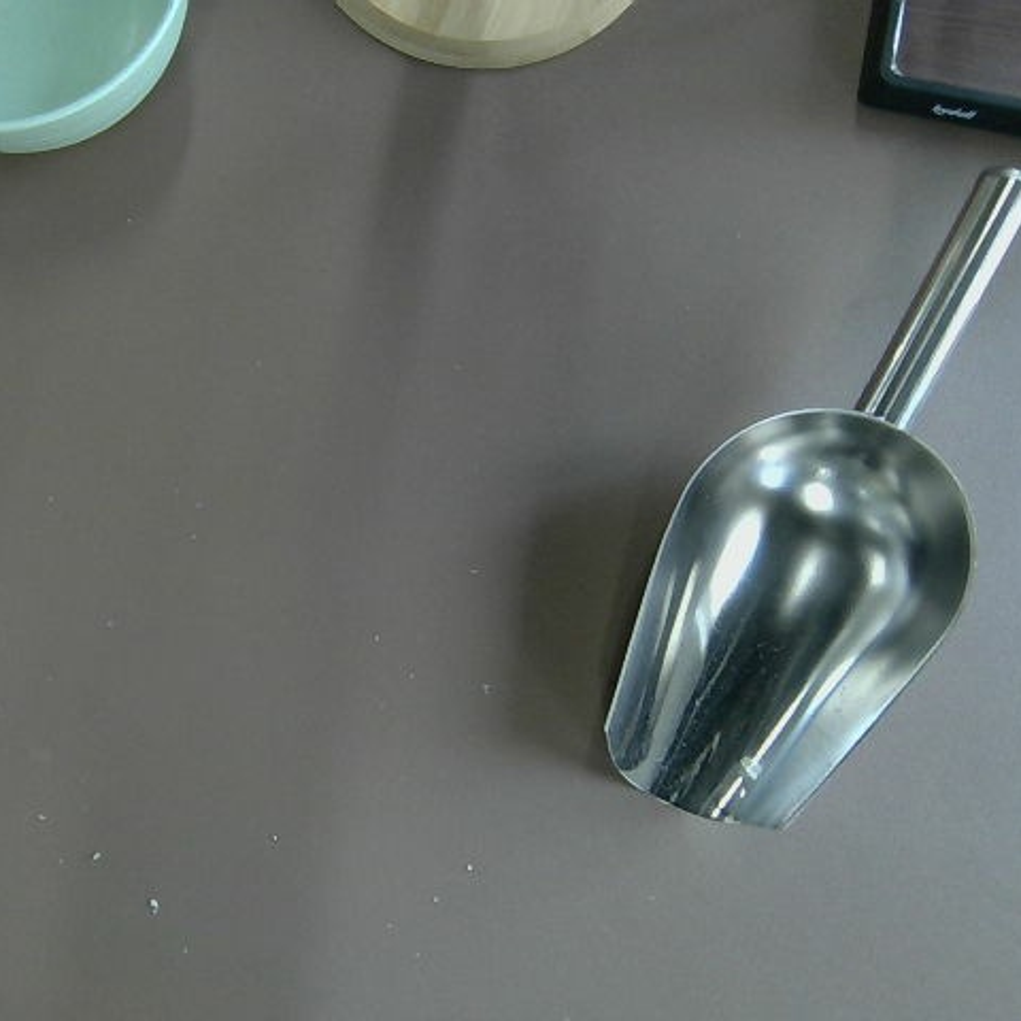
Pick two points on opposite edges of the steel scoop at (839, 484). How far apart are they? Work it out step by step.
Actual size: about 8.4 cm
Opposite edges: (757, 423), (966, 580)
Size in pixels = sqrt((966 - 757)^2 + (580 - 423)^2) = 261 px
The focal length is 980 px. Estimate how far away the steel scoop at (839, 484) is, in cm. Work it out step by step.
Distance from the camera = focal length * actual size / size in pixels = 980 * 8.4 / 261 = 31.5 cm
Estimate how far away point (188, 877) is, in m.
0.353
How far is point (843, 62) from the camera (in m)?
0.387
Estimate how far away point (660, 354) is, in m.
0.374
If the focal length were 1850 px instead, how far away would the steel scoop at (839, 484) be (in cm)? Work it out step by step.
Distance from the camera = focal length * actual size / size in pixels = 1850 * 8.4 / 261 = 59.5 cm
